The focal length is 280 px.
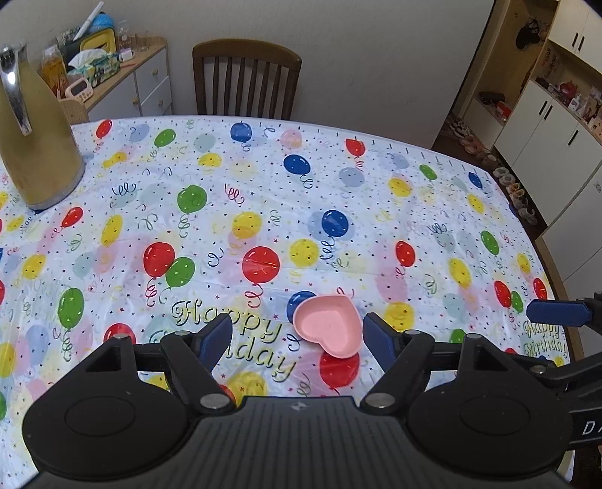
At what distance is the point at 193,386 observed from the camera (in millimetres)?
63

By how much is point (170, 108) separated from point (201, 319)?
3.628ft

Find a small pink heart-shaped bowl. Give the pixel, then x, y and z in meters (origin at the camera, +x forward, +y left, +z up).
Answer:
(326, 326), at (0.298, -0.032, -0.082)

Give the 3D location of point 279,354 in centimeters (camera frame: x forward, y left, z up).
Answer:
(27.5, 1.9, -10.6)

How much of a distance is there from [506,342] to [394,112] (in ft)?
3.698

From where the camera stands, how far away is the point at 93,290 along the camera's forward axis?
0.893 feet

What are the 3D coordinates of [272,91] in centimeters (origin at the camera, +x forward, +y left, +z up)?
(95.9, 9.8, 61.4)

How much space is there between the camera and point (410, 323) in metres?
0.315

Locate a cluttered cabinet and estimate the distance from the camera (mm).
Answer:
(124, 75), 601 mm

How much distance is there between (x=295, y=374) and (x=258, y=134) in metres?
0.402

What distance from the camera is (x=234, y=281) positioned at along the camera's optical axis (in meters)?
0.313

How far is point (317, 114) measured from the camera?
1.145 metres

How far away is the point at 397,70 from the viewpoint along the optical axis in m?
0.954

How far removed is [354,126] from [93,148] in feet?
3.566

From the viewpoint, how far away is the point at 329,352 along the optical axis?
0.273m

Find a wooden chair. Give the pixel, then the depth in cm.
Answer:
[248, 50], 84.6 cm

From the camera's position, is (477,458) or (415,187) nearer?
(477,458)

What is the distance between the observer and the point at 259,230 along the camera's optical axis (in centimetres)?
36.1

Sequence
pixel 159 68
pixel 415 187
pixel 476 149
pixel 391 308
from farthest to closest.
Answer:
pixel 476 149
pixel 159 68
pixel 415 187
pixel 391 308

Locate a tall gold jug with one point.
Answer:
(34, 151)

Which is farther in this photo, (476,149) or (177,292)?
(476,149)

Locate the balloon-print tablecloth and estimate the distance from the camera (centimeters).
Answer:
(263, 211), 38.0 centimeters
